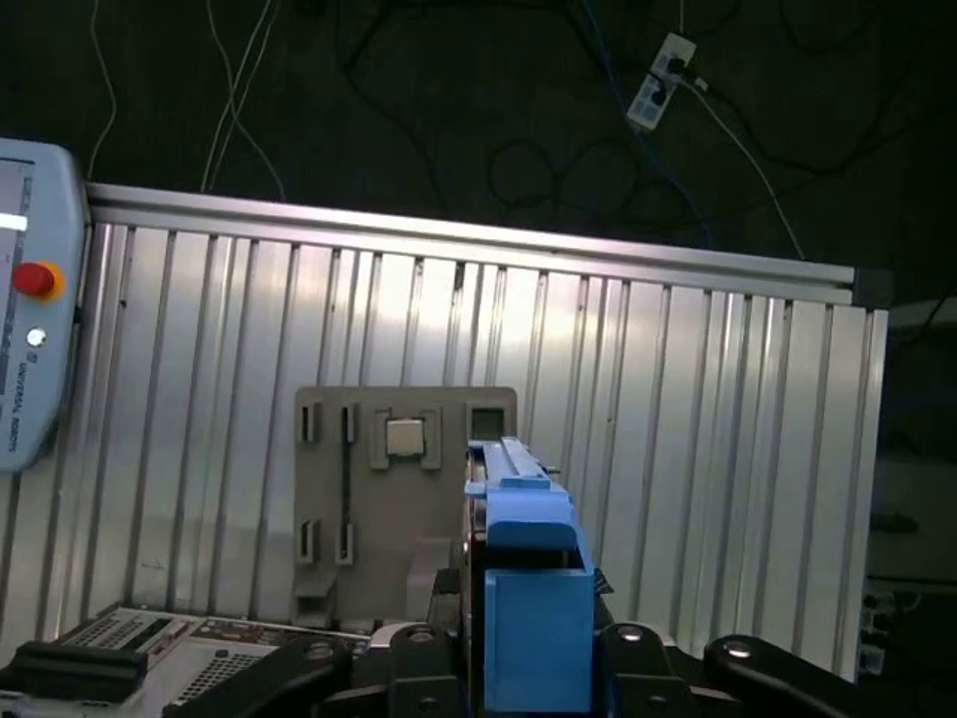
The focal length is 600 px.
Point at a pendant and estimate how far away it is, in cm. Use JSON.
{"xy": [23, 323], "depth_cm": 52.2}
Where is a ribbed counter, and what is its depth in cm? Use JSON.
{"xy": [688, 404], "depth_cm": 56.7}
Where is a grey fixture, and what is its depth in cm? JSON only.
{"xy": [392, 503], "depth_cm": 55.3}
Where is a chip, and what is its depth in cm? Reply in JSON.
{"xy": [404, 437], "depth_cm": 54.2}
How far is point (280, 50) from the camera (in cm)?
142.8
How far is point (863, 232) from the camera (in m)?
1.40
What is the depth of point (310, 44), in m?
1.43
